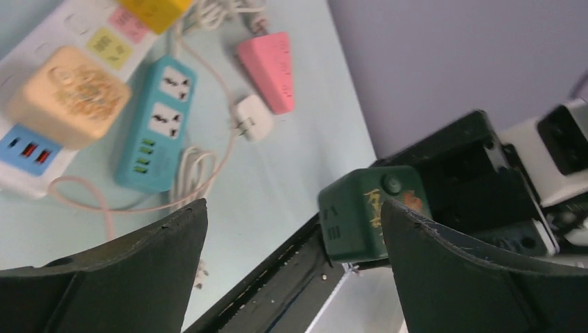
Query: What lateral offset separates the pink triangular socket block from the gripper's fingertips? Report lengths in centimetres.
Result: left: 4.7
Query: Is the white power strip at (91, 24) found on the right side of the jaws from the camera's view? (Y/N)
Result: N
